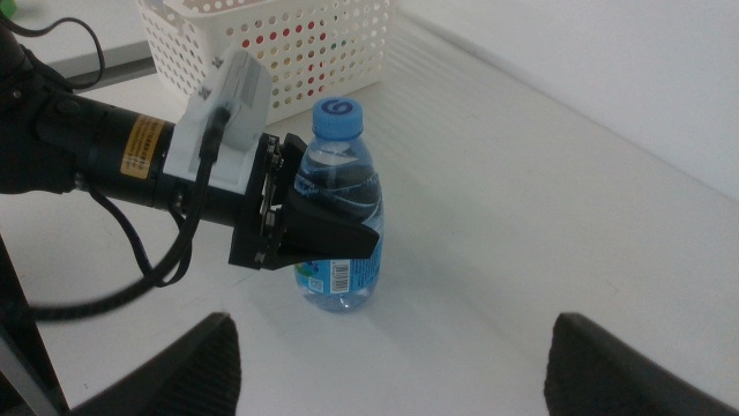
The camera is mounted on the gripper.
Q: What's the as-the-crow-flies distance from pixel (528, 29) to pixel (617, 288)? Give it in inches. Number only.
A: 14.3
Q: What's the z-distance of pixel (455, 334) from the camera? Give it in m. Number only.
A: 0.410
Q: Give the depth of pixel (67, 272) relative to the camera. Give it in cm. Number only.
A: 43.4
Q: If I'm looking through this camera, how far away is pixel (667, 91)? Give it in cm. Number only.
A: 56.0
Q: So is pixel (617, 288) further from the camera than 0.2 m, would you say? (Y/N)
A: Y.
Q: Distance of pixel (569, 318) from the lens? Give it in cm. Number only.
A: 11.1
